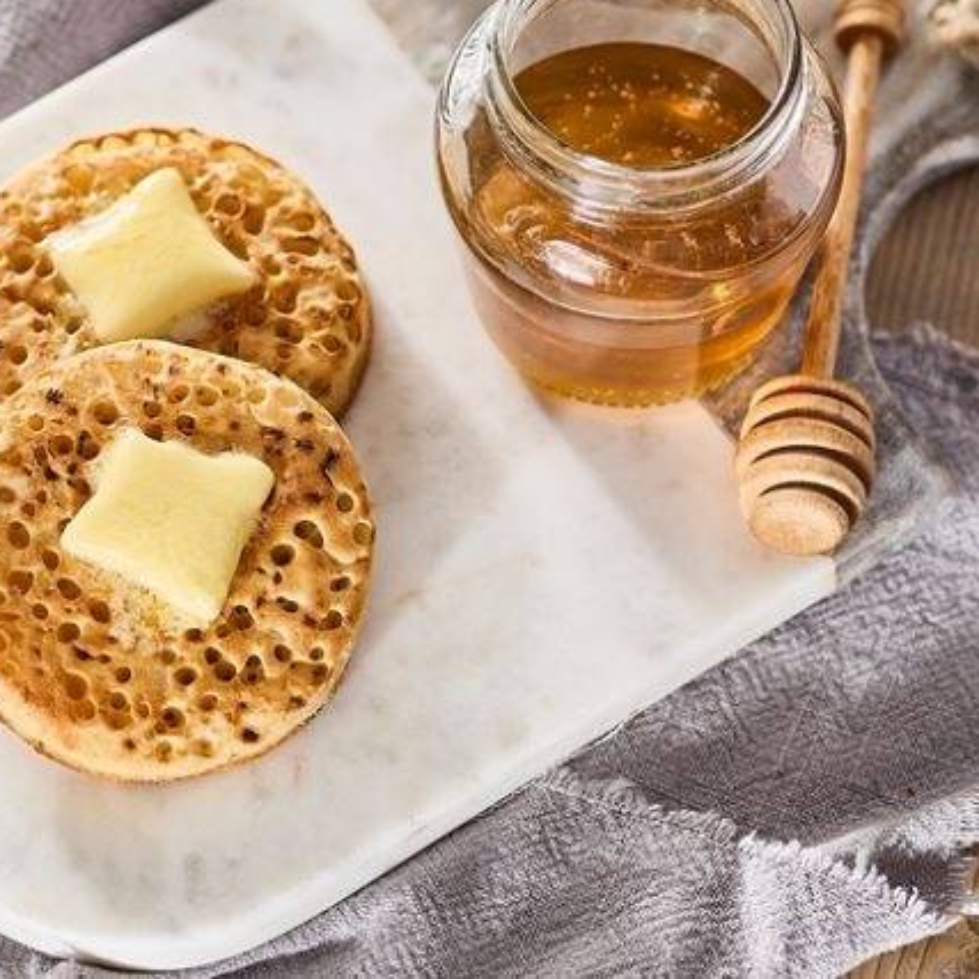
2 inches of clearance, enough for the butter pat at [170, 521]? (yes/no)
yes
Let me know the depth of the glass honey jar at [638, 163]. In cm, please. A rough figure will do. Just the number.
74
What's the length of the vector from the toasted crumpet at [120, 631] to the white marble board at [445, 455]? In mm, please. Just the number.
90
